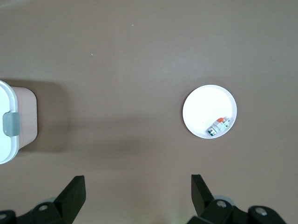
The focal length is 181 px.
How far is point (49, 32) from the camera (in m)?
0.60
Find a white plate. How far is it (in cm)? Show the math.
Location: (204, 105)
Edges: (182, 112), (237, 112)
Size in pixels = 237 − 182 = 55 px
Actual size ≈ 18.7 cm
Depth = focal length × actual size / size in pixels = 181 × 18.7 / 55 = 61.5 cm
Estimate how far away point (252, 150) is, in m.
0.65
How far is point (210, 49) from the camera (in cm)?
60.5
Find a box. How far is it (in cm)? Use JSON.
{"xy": [7, 123], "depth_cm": 47.4}
